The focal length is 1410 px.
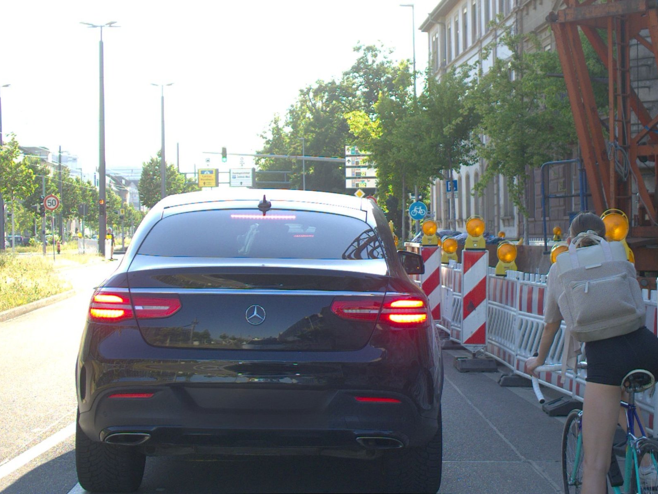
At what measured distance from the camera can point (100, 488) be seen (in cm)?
757

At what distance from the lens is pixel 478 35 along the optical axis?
63954 millimetres

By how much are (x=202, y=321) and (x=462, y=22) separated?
6196 centimetres

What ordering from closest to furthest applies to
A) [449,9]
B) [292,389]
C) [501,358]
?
[292,389] → [501,358] → [449,9]

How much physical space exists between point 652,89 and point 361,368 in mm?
11619

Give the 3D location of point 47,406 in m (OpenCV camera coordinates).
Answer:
(-2.35, 1.32, 11.74)

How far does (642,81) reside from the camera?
1559cm

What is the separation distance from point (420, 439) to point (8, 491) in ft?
8.37

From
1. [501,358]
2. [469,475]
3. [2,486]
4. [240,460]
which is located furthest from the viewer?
[501,358]

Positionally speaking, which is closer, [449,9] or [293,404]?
[293,404]

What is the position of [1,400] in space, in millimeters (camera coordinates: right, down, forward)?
(-2840, 1322, 12233)

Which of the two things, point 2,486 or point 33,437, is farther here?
point 33,437

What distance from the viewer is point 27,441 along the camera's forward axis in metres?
9.93

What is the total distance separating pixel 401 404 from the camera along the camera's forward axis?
702cm

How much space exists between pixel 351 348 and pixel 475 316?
27.8ft

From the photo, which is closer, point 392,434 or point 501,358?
point 392,434

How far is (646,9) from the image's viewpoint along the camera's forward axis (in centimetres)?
1464

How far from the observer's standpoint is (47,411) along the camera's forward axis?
11.4m

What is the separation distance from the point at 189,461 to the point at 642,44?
9.47 m

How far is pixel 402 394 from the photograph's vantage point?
23.1 feet

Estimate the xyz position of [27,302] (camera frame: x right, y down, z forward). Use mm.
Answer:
(-5342, 984, 24984)

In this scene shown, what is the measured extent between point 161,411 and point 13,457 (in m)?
2.67

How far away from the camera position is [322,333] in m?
7.02
